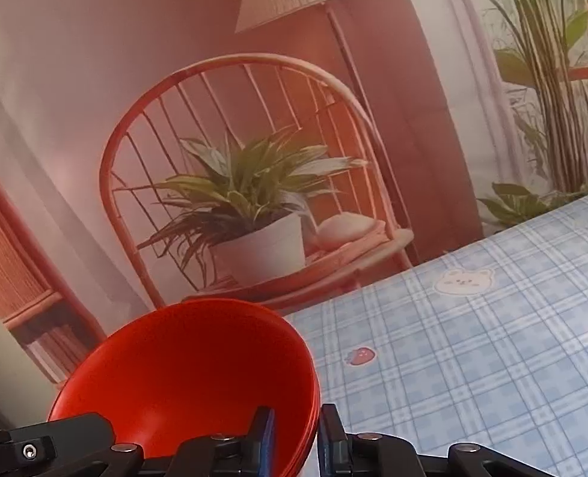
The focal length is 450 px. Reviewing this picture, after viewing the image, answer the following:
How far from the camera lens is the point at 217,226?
0.658 m

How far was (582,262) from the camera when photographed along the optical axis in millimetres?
387

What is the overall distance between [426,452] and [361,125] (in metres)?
0.441

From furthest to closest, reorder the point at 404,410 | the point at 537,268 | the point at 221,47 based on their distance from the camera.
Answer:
the point at 221,47 > the point at 537,268 > the point at 404,410

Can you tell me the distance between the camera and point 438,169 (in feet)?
2.088

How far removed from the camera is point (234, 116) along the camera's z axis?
590mm

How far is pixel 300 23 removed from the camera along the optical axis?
1.770 feet

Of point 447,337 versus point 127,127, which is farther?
point 127,127

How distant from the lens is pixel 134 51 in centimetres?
54.2

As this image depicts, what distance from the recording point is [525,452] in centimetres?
25.2

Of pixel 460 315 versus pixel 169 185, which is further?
pixel 169 185

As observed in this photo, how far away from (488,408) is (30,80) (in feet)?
2.256

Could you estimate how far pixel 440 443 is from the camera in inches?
11.59

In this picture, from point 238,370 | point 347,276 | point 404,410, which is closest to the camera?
point 238,370

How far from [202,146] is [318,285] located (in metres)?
0.275

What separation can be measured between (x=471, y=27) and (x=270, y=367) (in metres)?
0.572

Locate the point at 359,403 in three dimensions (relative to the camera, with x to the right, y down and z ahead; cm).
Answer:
(5.7, 14.3, 36.9)

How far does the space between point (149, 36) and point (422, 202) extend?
1.500 feet

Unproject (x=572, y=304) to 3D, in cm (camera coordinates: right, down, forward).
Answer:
(25.3, 5.1, 34.8)

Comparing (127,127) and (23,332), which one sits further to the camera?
(23,332)

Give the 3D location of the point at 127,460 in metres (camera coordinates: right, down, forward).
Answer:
(-0.034, 0.043, 0.077)

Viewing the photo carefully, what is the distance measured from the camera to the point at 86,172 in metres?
0.611

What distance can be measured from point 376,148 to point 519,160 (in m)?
0.229
